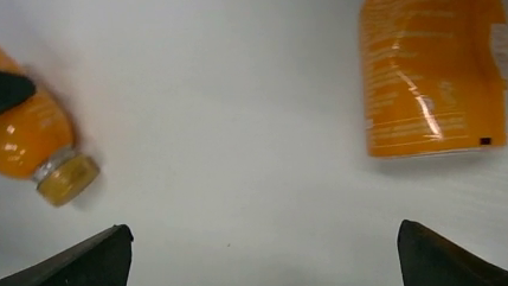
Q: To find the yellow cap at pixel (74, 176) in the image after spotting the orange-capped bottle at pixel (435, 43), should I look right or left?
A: Left
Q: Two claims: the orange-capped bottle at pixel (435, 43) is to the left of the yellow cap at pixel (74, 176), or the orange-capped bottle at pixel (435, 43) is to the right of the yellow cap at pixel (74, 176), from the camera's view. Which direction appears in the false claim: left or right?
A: Left
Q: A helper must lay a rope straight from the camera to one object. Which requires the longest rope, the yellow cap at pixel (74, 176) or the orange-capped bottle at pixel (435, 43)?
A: The yellow cap
